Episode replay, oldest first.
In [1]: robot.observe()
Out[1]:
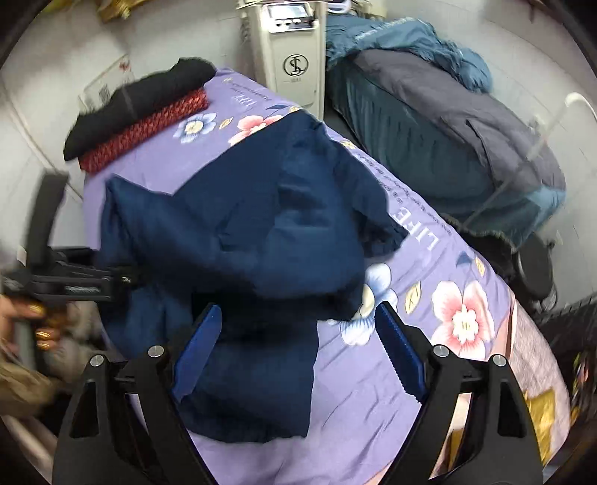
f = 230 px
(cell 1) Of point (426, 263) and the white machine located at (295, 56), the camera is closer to point (426, 263).
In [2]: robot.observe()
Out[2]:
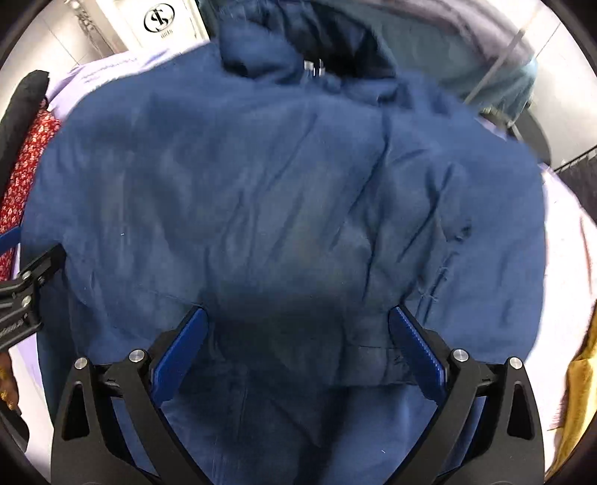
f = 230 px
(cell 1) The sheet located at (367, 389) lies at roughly 26.5 centimetres from the camera.
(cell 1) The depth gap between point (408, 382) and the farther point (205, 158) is 40.2 centimetres.
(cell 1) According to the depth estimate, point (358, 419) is 24.5 centimetres from the camera.
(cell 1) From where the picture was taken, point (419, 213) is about 40.2 centimetres away.
